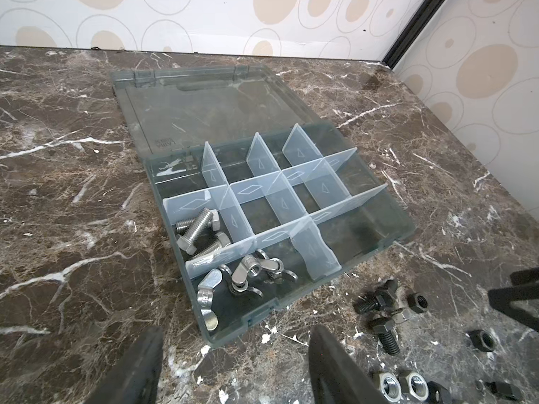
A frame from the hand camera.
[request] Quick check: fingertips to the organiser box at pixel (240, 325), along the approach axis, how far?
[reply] Close to 8 cm.
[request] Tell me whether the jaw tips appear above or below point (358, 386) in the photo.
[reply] In the photo, the jaw tips are above point (358, 386).
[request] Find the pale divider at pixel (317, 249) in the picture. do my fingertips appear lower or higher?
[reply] The fingertips are lower in the picture.
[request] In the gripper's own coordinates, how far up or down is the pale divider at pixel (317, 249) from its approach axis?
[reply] The up/down move of the end effector in its own frame that lines it up with the pale divider at pixel (317, 249) is 8 cm down.
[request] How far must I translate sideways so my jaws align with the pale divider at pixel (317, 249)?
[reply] Roughly 9 cm to the right for the pale divider at pixel (317, 249).
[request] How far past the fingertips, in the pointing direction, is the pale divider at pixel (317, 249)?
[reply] 16 cm forward.
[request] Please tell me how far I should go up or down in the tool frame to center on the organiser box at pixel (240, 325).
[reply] The up/down move of the end effector in its own frame that lines it up with the organiser box at pixel (240, 325) is 9 cm down.
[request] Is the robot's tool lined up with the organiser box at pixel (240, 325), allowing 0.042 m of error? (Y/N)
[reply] N
